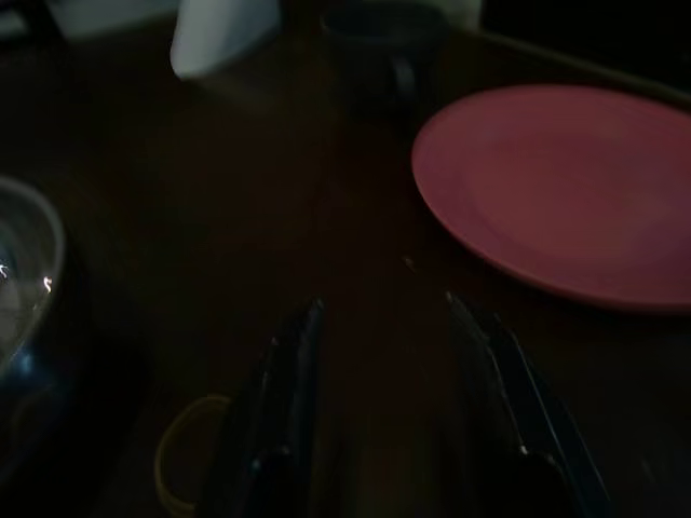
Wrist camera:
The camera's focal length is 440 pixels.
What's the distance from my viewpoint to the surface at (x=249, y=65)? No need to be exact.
Estimated at 18 inches.
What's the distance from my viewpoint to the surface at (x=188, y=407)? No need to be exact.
Estimated at 7 inches.
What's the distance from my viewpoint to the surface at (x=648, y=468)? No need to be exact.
Estimated at 6 inches.
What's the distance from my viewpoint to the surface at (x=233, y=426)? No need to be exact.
Estimated at 3 inches.
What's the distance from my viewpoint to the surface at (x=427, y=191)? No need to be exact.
Estimated at 10 inches.
